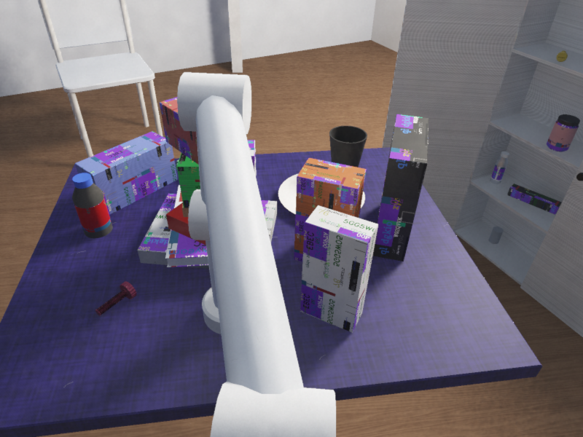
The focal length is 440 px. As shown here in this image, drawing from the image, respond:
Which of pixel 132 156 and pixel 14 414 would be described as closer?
pixel 14 414

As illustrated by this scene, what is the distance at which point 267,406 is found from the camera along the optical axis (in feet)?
0.853

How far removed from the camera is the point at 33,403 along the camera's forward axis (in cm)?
57.1

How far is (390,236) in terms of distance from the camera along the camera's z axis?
76.6 cm

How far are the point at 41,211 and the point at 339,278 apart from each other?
1.960 meters

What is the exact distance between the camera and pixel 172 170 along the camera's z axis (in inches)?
37.84

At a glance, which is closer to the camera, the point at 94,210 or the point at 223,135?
the point at 223,135

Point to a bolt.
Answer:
[120, 296]

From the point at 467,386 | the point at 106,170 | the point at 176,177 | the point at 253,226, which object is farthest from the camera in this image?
the point at 467,386

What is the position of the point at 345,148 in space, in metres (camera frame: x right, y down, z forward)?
(0.115, -0.151, 0.952)

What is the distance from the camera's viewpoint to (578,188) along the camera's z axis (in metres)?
1.457

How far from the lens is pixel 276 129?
9.286 feet

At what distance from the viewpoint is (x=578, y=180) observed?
4.662ft

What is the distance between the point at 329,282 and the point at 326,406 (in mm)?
371

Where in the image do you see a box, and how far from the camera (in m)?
(131, 170), 0.877 m

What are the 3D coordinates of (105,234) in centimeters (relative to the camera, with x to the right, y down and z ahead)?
(-34.8, 2.9, 83.0)

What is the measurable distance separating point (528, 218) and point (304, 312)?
1.325 m

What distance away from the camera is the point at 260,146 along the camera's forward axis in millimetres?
2648

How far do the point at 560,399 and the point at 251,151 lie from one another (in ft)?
4.178
